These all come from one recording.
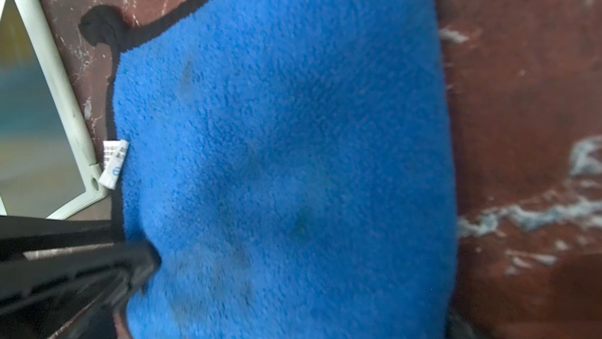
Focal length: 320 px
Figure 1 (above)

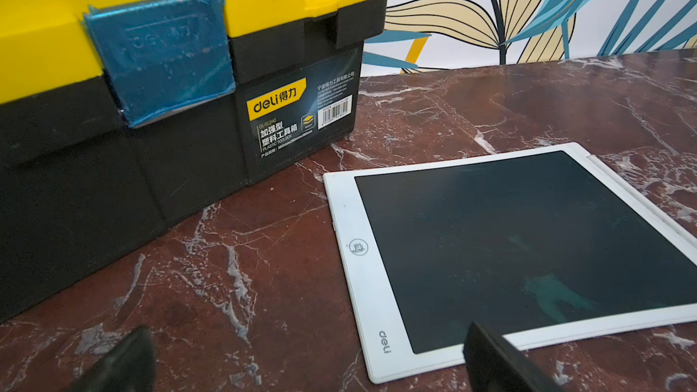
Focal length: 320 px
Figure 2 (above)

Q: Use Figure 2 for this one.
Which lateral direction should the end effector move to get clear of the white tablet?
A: left
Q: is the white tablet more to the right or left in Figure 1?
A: left
